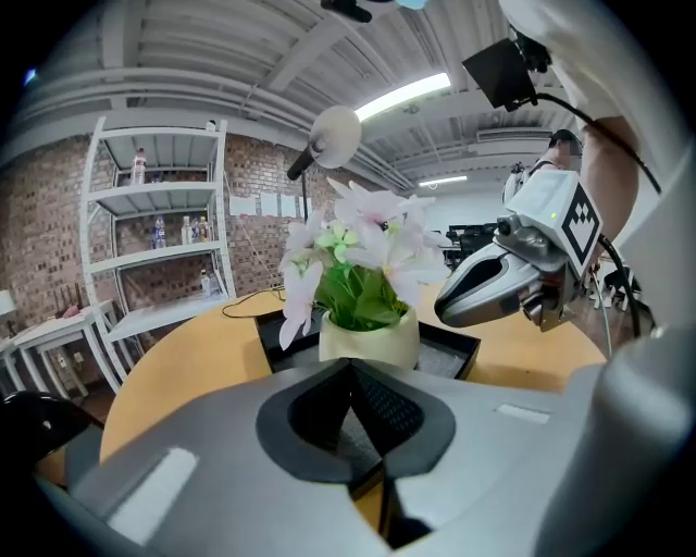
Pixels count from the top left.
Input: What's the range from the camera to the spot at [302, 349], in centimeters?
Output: 24.5
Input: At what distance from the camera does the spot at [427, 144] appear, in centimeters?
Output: 263.6
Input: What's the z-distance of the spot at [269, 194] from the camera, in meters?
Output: 1.762
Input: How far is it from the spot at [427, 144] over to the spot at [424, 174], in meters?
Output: 1.876
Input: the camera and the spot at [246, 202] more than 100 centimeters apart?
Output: Yes
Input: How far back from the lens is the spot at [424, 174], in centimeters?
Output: 431.4
